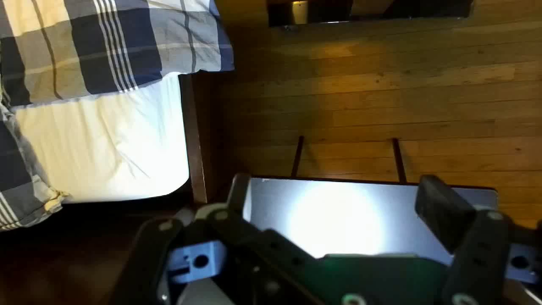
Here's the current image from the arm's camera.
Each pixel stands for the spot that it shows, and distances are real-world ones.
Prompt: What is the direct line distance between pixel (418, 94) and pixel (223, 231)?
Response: 1232 mm

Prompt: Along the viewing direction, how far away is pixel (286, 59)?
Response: 1236 mm

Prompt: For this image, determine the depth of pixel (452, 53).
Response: 1119 mm

